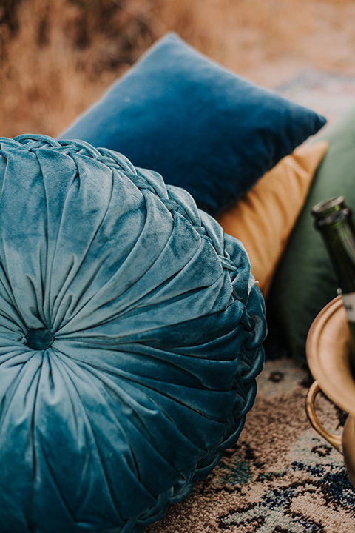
If I'm looking through this camera, how far away is the mustard yellow pillow @ (x=272, y=210)?
A) 43.2 inches
B) 20.3 inches
A
If I'm looking through this camera, how far away is the bottle mouth?
A) 55.2 inches
B) 27.3 inches
B
how far is the mustard yellow pillow @ (x=272, y=210) from the bottle mouth @ (x=328, y=206) in real life
A) 15.9 inches
B) 53.9 inches
C) 29.3 inches
D) 8.7 inches
A
